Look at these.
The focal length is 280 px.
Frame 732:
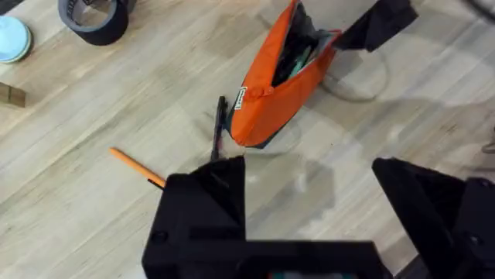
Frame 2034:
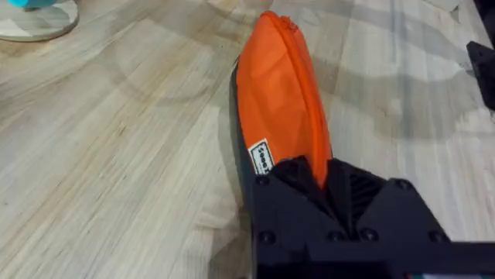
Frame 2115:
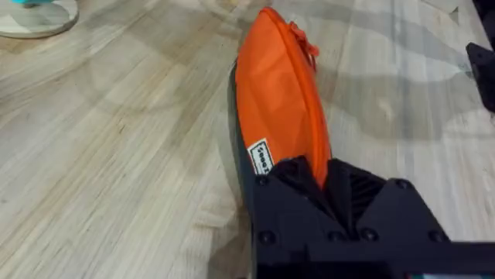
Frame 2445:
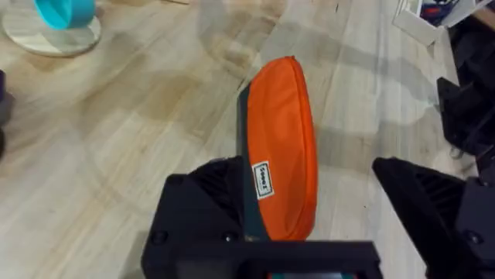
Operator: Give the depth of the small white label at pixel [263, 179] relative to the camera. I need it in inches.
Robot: 11.4 inches
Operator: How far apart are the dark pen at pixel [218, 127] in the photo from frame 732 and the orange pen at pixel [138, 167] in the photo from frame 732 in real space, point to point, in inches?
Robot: 5.8 inches
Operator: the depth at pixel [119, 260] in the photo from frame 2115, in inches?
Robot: 8.0 inches
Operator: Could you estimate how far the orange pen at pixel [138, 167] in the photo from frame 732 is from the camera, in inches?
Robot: 18.2 inches
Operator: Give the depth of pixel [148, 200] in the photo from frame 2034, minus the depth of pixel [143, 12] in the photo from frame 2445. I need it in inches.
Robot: -7.5 inches
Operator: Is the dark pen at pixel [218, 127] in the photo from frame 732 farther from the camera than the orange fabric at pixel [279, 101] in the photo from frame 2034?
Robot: yes
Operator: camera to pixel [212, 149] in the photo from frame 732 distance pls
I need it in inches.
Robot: 18.6 inches
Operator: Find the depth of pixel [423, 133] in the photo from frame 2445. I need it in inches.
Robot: 20.3 inches
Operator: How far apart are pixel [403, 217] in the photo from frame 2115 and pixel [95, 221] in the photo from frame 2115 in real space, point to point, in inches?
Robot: 8.1 inches
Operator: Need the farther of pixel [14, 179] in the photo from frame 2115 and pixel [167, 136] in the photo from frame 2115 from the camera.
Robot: pixel [167, 136] in the photo from frame 2115
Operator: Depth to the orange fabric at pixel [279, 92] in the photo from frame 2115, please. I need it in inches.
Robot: 9.0 inches
